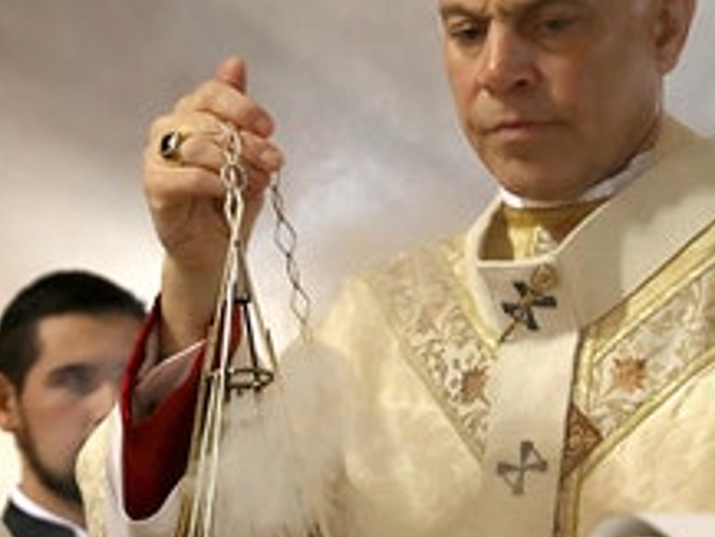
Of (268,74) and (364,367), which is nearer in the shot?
(364,367)

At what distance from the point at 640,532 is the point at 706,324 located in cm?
155

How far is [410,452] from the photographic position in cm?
293

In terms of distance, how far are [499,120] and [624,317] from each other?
0.27 metres

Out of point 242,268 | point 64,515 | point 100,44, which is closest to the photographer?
point 242,268

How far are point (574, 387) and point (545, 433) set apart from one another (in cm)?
7

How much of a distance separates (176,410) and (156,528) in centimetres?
12

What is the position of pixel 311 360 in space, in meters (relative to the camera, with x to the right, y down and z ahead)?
(-0.05, 0.10, 2.93)

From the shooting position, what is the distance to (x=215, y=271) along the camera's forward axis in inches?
101

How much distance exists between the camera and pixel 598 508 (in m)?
2.83

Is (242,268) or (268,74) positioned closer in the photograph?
(242,268)

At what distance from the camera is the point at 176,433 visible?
2.60 m

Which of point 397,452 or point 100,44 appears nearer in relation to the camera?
point 397,452

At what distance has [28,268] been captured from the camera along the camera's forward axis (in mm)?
6045

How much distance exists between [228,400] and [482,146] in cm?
59

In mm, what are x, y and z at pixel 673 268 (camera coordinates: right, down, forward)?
(357, 0, 2980)

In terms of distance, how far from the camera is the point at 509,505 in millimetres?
2837

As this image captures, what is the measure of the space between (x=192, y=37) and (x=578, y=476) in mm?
3478

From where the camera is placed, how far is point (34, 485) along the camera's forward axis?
5.25 meters

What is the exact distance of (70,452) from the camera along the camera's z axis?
5.19m

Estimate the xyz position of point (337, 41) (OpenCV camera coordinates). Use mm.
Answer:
(-47, -540, 6277)

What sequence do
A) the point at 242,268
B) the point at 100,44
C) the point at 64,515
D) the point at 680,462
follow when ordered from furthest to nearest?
the point at 100,44 → the point at 64,515 → the point at 680,462 → the point at 242,268

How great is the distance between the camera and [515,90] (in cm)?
287
